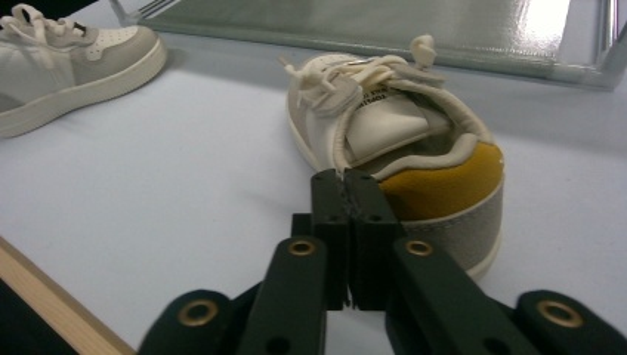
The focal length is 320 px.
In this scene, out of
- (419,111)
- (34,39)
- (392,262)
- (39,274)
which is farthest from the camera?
(34,39)

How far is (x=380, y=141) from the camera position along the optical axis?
0.424ft

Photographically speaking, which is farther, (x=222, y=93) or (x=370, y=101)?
(x=222, y=93)

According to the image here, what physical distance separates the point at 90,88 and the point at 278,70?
16.1 centimetres

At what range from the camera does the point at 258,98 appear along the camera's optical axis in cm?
25.0

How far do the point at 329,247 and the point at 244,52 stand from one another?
0.892 ft

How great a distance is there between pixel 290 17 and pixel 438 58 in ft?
0.56

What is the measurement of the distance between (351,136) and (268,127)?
112 mm

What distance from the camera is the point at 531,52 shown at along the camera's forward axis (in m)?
0.23

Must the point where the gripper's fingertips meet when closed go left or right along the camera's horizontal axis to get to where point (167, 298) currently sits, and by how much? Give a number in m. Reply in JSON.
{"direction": "left", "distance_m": 0.079}

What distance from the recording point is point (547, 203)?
15.3 cm

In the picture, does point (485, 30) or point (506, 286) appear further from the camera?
point (485, 30)

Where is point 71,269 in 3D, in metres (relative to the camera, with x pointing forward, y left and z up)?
(0.175, 0.132, -0.051)

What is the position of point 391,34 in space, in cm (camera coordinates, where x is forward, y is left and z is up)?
(27.7, -6.8, 12.3)

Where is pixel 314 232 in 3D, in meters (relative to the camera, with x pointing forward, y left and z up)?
(0.077, 0.000, -0.013)

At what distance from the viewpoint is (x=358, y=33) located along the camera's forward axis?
287mm

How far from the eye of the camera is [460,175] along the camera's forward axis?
0.347 ft

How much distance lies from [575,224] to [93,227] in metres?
0.26

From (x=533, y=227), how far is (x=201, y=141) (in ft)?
0.67

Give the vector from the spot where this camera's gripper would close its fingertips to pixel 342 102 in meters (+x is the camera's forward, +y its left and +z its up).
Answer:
(0.014, -0.003, 0.036)

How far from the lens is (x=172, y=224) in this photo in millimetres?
184

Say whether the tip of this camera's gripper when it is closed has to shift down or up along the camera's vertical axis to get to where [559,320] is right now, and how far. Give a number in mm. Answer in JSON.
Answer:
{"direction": "down", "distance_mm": 17}

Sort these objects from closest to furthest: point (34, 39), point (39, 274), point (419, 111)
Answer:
point (419, 111), point (39, 274), point (34, 39)

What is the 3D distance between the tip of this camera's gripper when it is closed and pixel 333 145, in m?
0.02

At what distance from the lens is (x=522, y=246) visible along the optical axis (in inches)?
5.60

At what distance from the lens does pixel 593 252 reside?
13.6 centimetres

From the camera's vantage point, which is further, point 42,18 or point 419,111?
point 42,18
